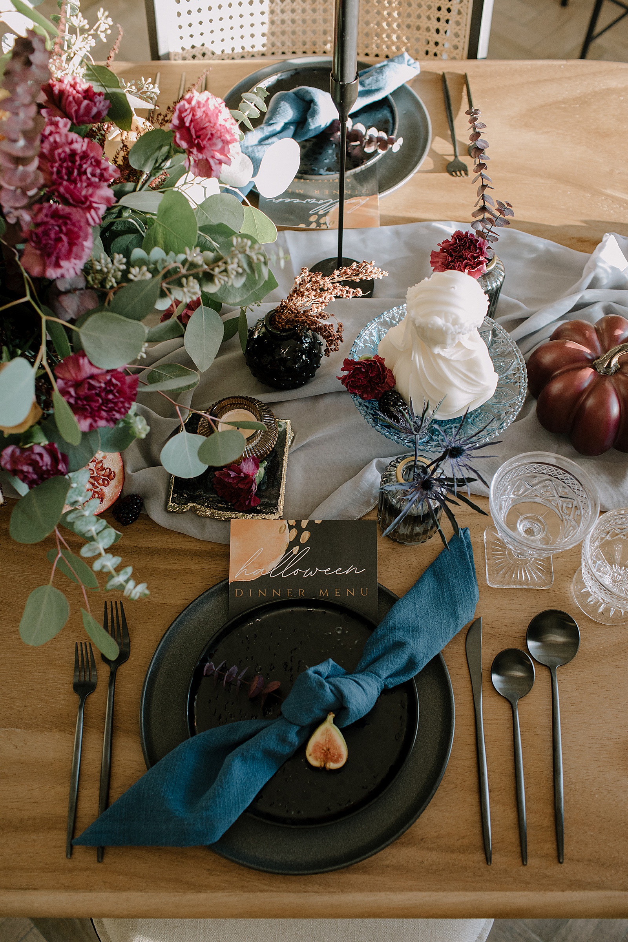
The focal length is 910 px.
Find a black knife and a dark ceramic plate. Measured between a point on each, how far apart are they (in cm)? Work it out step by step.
Black knife: pixel (479, 725), depth ~ 74.4 cm
Dark ceramic plate: pixel (276, 823), depth ~ 70.5 cm
Gap across the image ~ 17.6 cm
Depth gap = 74.4 - 70.5 = 3.9 cm
Distance = sqrt(gap across the image**2 + depth gap**2) = sqrt(17.6**2 + 3.9**2) = 18.0 cm
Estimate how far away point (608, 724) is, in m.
0.750
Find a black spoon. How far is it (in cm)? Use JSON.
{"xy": [554, 654], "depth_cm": 78.2}
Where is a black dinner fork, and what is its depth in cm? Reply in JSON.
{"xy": [111, 689], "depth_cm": 76.6}
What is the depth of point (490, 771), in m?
0.732
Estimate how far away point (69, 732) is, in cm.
75.7
